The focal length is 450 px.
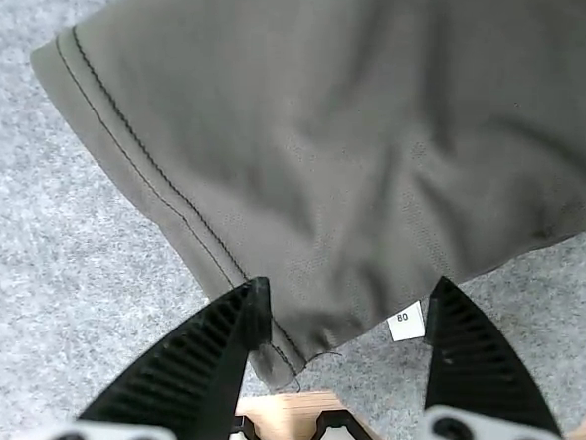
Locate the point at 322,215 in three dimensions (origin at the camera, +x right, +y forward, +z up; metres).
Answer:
(0.012, 0.188, 0.002)

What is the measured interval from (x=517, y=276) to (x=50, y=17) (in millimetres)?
212

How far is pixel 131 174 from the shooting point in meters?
0.182

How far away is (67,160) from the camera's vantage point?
179mm

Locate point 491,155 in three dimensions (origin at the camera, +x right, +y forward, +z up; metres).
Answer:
(0.078, 0.178, 0.025)

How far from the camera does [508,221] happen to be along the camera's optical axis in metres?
0.189

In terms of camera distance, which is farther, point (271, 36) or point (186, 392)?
point (271, 36)

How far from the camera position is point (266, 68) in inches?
6.50

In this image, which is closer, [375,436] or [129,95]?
[129,95]

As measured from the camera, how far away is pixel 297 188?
7.23 inches

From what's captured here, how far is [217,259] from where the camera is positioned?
197 millimetres

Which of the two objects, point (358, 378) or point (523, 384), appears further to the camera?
point (358, 378)

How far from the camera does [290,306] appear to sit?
0.678 ft

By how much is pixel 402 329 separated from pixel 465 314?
4.24 inches

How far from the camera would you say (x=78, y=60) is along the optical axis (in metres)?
0.164

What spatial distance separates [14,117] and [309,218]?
122 mm

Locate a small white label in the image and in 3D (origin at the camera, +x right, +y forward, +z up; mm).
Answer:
[406,321], at (52, 210, -47)

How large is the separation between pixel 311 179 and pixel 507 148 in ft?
0.251
